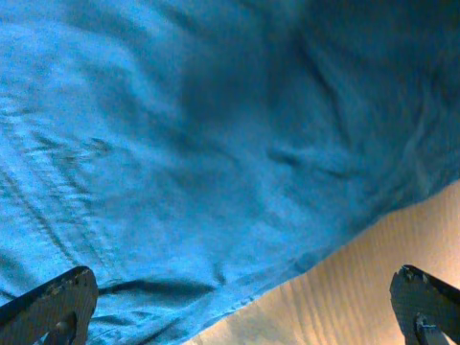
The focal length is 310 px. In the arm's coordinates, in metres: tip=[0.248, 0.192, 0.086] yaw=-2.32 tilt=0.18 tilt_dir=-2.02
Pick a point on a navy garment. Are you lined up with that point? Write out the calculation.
Navy garment: at (182, 139)
Going straight down, the gripper lands at: (220, 180)
Offset right in the picture ≈ -0.018 m
Offset up in the picture ≈ 0.023 m
Picture right, in the arm's axes = (cos(yaw), sin(yaw)) = (cos(-2.32), sin(-2.32)) = (-0.681, -0.732)
Picture up, in the arm's axes = (-sin(yaw), cos(yaw)) = (0.732, -0.681)
Move = offset right × picture right + offset up × picture up = -0.018 × (-0.681, -0.732) + 0.023 × (0.732, -0.681) = (0.029, -0.002) m
New position = tip + move = (0.248, 0.192) + (0.029, -0.002) = (0.277, 0.190) m
Length of the move = √(0.029² + (-0.002)²) = 0.029 m
Lined up (within 0.02 m)? 0.029 ≥ 0.02, so no
